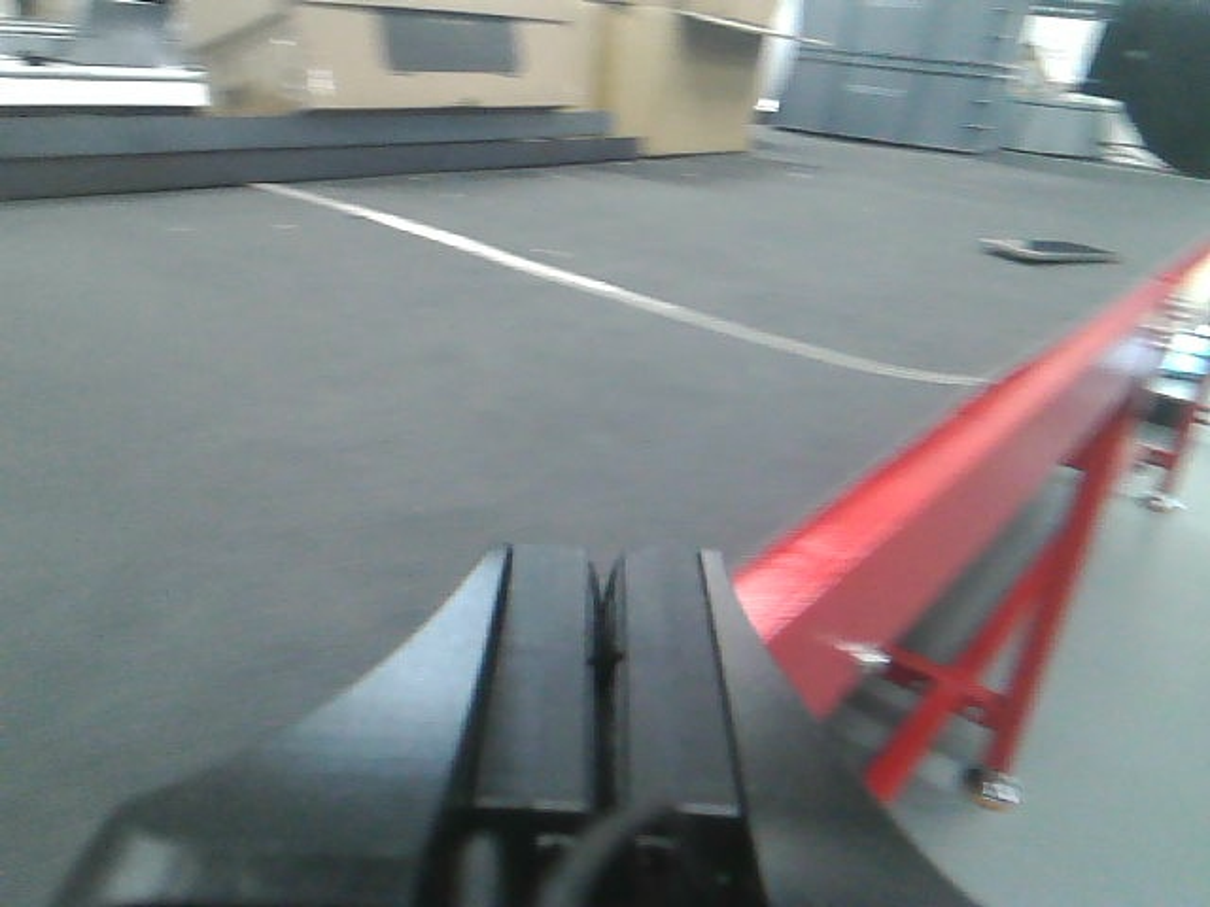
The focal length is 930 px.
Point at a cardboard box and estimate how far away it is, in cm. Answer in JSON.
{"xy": [275, 55], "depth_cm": 116.3}
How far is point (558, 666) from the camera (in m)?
0.101
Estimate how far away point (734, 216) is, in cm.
120.1
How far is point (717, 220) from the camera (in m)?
1.162
